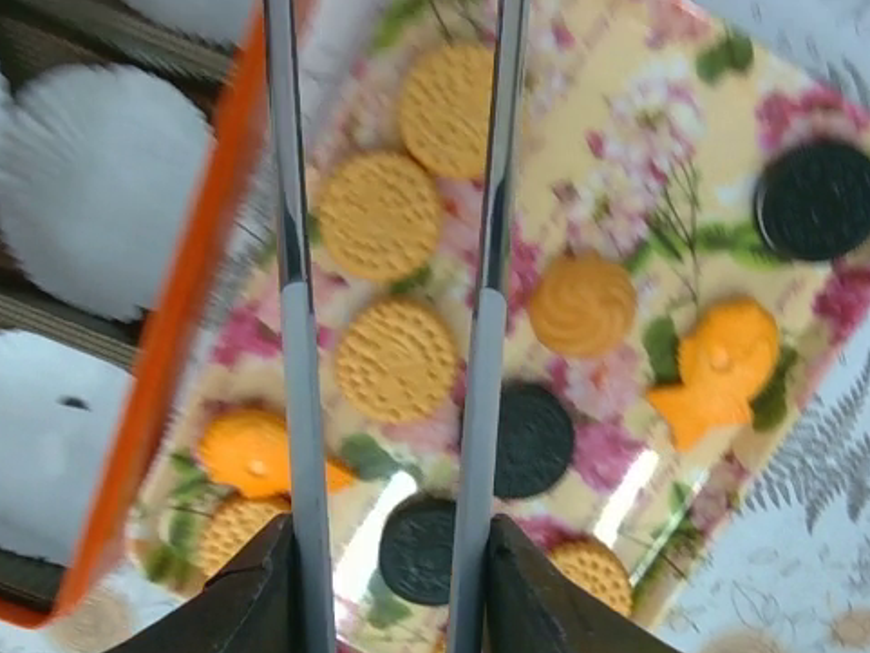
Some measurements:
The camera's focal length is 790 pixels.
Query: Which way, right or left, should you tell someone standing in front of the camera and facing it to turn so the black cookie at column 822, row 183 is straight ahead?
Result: left
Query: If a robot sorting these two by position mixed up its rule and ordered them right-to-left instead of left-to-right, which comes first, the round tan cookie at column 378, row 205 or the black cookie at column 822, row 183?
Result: the black cookie
